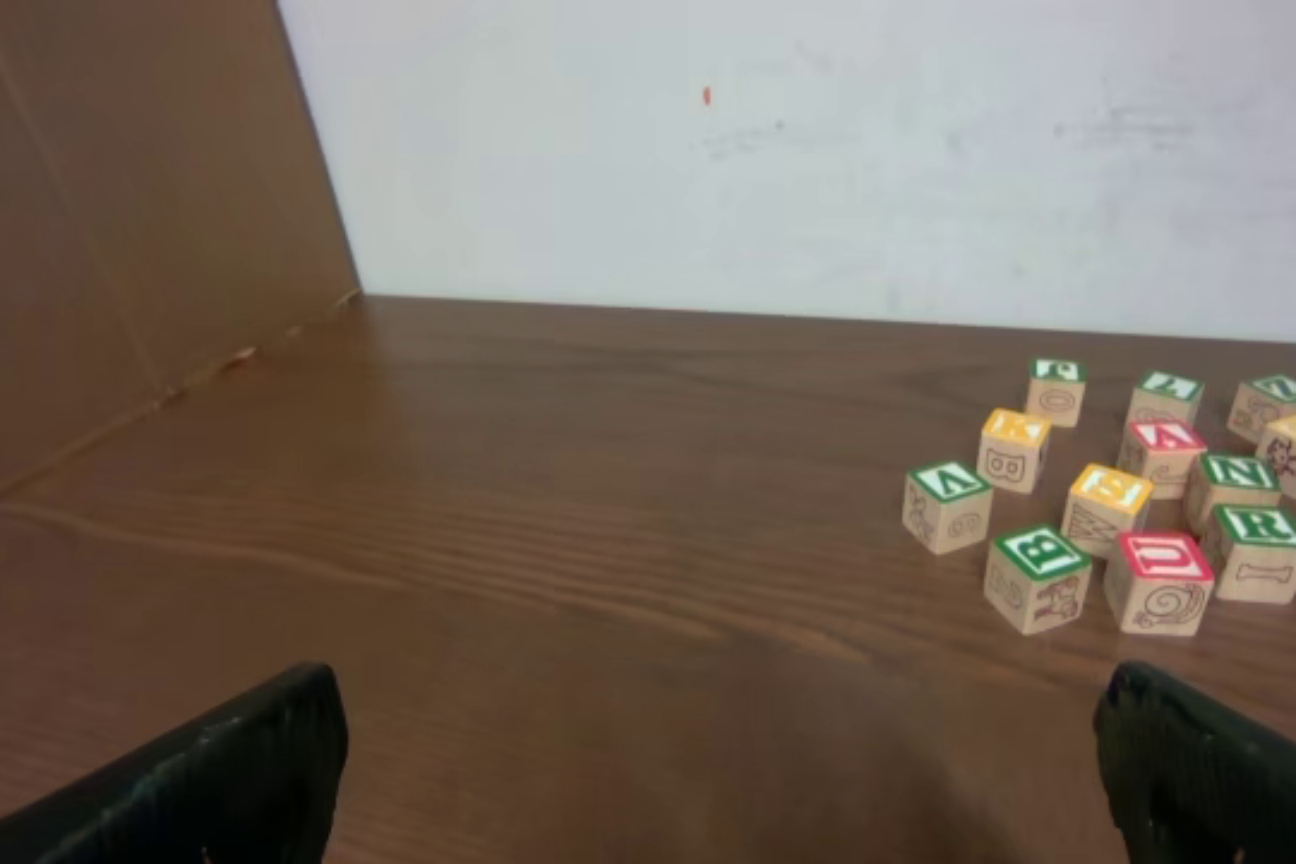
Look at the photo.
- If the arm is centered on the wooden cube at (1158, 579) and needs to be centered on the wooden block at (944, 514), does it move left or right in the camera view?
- Left.
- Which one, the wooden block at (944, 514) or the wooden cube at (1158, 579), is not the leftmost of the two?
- The wooden cube.
